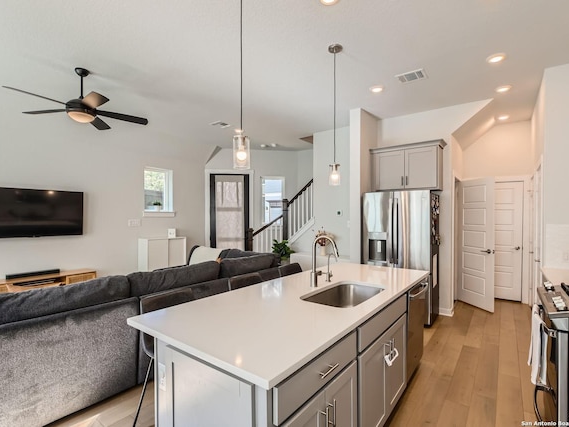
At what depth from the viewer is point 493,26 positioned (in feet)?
7.83

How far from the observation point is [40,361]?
2.00 m

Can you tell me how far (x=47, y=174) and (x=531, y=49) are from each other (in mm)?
6509

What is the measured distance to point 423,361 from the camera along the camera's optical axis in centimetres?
293

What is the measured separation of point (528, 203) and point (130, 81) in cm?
605

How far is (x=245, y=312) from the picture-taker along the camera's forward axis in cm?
170

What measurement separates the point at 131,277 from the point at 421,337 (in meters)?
2.65

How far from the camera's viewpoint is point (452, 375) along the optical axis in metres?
2.65

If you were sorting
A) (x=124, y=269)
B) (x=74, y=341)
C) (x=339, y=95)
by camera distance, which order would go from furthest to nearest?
1. (x=124, y=269)
2. (x=339, y=95)
3. (x=74, y=341)

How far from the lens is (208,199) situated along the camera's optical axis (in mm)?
7238

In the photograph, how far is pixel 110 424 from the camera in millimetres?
2095

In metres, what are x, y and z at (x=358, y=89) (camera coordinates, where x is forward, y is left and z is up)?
(3.70, -0.95, 1.58)

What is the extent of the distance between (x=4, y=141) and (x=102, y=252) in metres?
2.15

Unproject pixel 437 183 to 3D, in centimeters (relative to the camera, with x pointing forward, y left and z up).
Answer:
(401, -214, 42)

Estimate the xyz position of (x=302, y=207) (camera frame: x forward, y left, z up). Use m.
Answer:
(6.76, -0.43, 0.14)

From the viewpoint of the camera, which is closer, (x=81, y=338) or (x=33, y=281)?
(x=81, y=338)

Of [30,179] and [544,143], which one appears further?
[30,179]

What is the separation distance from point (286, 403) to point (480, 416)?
194 cm

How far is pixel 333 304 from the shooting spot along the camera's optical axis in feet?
7.87

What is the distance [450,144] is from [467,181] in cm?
99

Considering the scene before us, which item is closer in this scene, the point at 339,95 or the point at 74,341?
the point at 74,341

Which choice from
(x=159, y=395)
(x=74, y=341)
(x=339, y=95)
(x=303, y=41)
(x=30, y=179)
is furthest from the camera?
(x=30, y=179)

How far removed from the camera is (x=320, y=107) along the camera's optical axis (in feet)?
14.4
